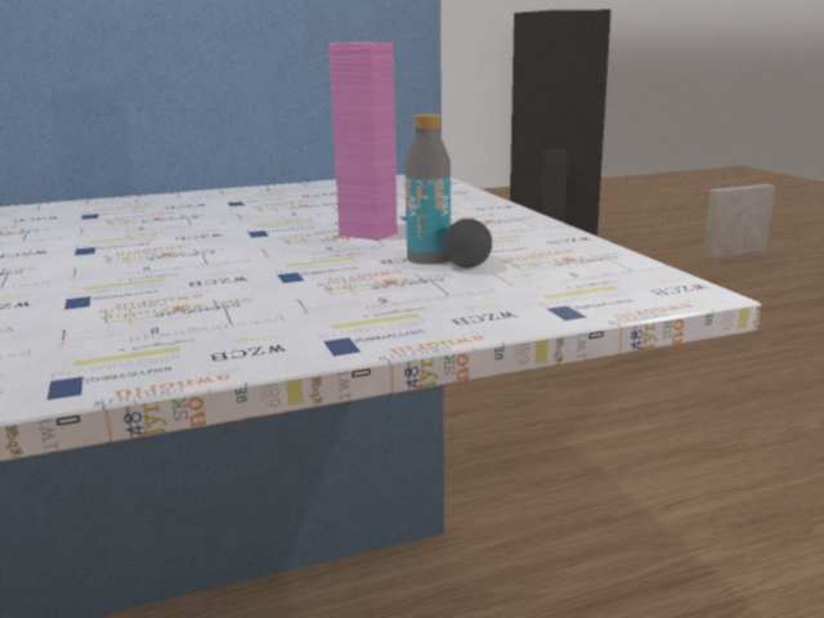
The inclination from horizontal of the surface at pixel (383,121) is 90°.
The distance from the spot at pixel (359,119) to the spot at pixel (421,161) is 0.151 meters.
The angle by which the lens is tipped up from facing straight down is 71°.
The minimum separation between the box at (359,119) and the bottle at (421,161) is 0.085 meters.
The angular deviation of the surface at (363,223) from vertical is 0°.
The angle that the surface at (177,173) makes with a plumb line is 0°.
